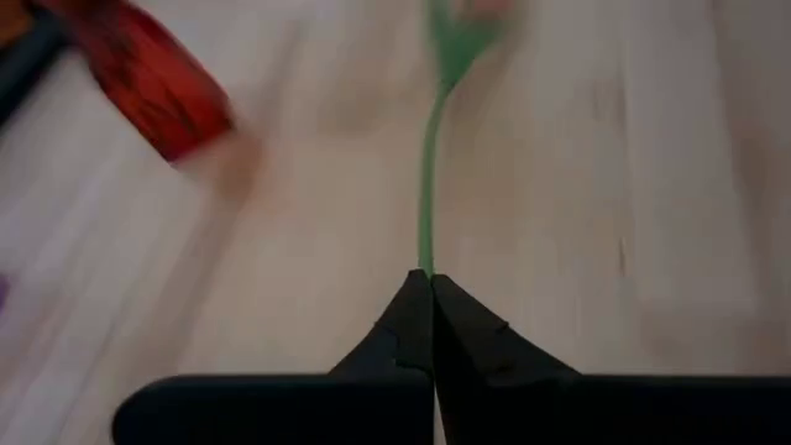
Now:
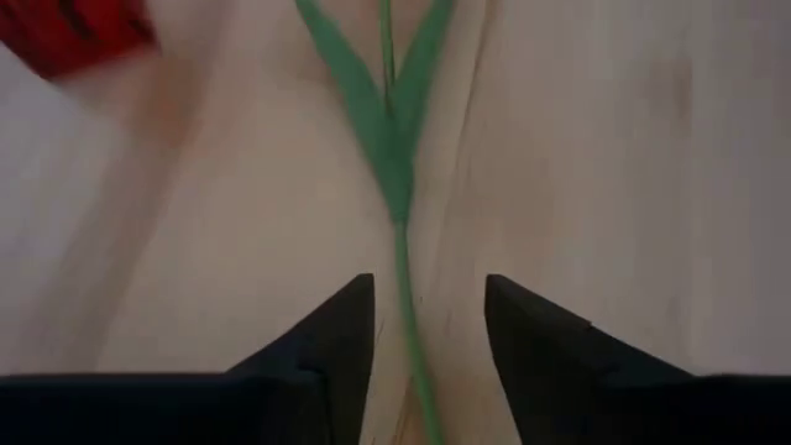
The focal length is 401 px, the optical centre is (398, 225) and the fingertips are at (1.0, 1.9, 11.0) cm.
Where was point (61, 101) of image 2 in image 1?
[174, 176]
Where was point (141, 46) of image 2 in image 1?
[224, 132]
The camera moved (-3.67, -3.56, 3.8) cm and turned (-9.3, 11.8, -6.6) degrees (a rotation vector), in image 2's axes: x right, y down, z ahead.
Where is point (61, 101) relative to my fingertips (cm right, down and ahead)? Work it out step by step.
Match in image 1: (174, 176)
Lens distortion: small
Without the rotation = (174, 176) rotated by (9.3, -11.8, 6.6) degrees = (49, 58)
Parallax in y = 58 - 101 = -43 px
Pixels from centre = 58 - 225 = -167 px
Depth = (focal length * move down - pixels from centre * move ahead) / parallax = (401 * (-3.56) - (-167) * 3.8) / (-43) = (-1427.56 - (-634.6)) / (-43) = -792.96 / (-43) = 18.4 cm
Right of the camera: about -15.7 cm
Down from the camera: about -5.8 cm
Offset = (right, down, depth) - fingertips = (-15.7, -5.8, 18.4) - (1.0, 1.9, 11.0) = (-16.7, -7.7, 7.4) cm
Between the fingers? no
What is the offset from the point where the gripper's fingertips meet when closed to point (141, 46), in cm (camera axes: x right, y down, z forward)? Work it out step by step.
Match in image 1: (224, 132)
Lens distortion: small
Without the rotation = (224, 132) rotated by (9.3, -11.8, 6.6) degrees = (118, 14)
Parallax in y = 14 - 46 = -32 px
Pixels from centre = 14 - 225 = -211 px
Depth = (focal length * move down - pixels from centre * move ahead) / parallax = (401 * (-3.56) - (-211) * 3.8) / (-32) = (-1427.56 - (-801.8)) / (-32) = -625.76 / (-32) = 19.6 cm
Right of the camera: about -12.7 cm
Down from the camera: about -8.9 cm
Offset = (right, down, depth) - fingertips = (-12.7, -8.9, 19.6) - (1.0, 1.9, 11.0) = (-13.7, -10.8, 8.6) cm
Between the fingers? no
